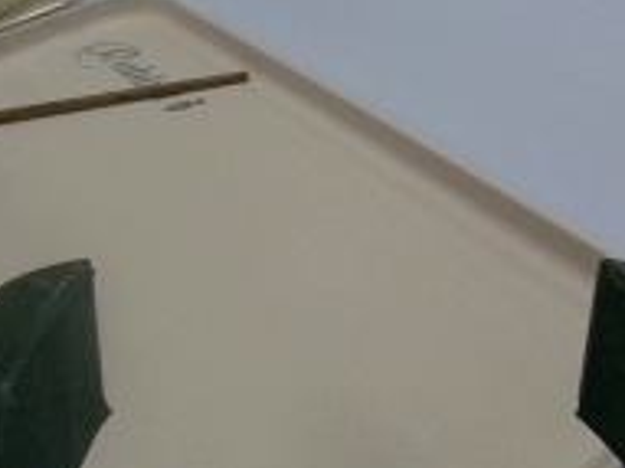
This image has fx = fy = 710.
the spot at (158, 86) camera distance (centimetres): 36
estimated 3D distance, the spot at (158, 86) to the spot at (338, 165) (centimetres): 11
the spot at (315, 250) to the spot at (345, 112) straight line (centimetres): 9
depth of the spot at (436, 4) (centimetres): 43
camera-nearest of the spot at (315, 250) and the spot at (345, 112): spot at (315, 250)
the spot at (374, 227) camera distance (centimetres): 27
